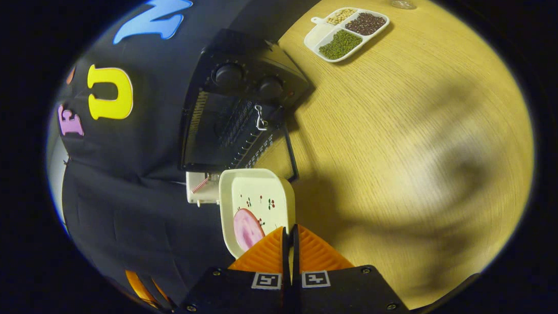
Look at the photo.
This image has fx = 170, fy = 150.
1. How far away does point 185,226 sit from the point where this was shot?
102.0 centimeters
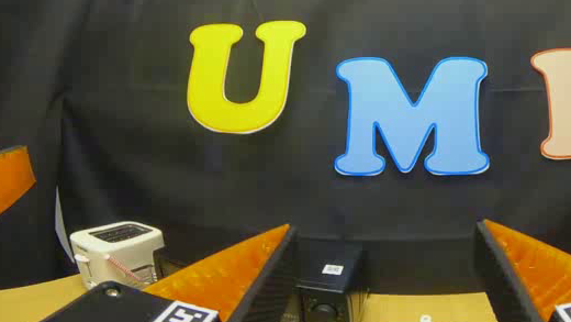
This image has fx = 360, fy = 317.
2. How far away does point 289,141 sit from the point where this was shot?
76.2 centimeters
